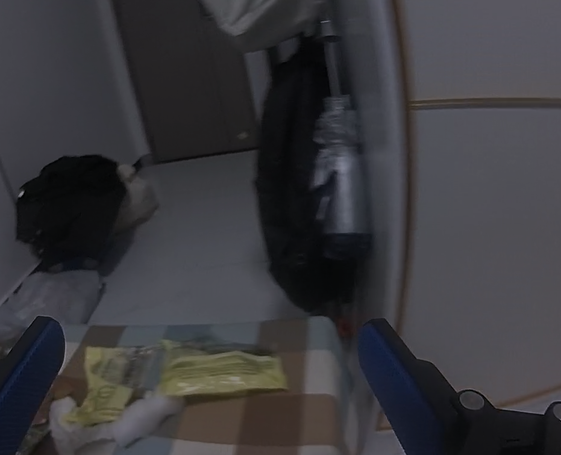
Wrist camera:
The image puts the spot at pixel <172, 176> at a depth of 239.6 centimeters.
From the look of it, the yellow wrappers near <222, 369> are 36.6 centimeters from the camera.
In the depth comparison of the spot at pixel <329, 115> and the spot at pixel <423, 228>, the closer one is the spot at pixel <423, 228>.
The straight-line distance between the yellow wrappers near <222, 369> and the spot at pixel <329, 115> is 36.9 centimeters.
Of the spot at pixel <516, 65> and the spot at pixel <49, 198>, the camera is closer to the spot at pixel <516, 65>.
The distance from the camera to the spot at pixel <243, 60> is 236.8 centimeters.
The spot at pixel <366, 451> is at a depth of 65.3 centimeters.
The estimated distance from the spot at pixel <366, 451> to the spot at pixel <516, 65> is 71.1 centimeters.
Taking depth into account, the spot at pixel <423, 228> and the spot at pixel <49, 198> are 130.3 centimeters apart.
